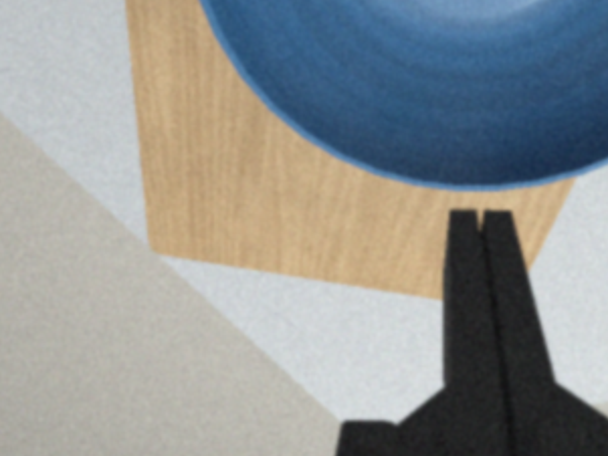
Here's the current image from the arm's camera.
(1) Say the depth of the spot at <118, 233>.
Solution: Depth: 1.313 metres.
(2) Given the spot at <104, 111> and the spot at <394, 97>, return the one farther from the camera.
Solution: Farther: the spot at <104, 111>
(3) How far off is the spot at <386, 37> from whoever took this picture?
Solution: Approximately 0.251 metres.
(4) If I'm looking through this camera, how far away is the spot at <512, 132>?
Solution: About 0.252 metres.
(5) Is distance camera to the spot at <51, 212> smaller than 0.8 metres? (Y/N)
Solution: N
(6) distance the spot at <386, 37> and the spot at <118, 233>
Solution: My estimate is 1.134 metres.
